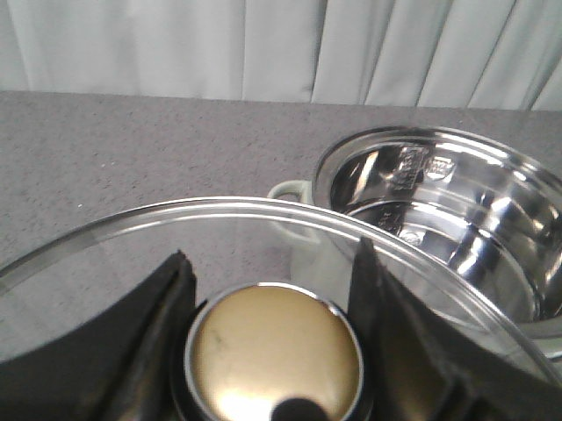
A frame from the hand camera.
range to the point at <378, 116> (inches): 28.1
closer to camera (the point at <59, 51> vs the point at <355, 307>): point at <355, 307>
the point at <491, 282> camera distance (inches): 15.8
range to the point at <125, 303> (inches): 3.5
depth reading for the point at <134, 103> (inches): 26.3
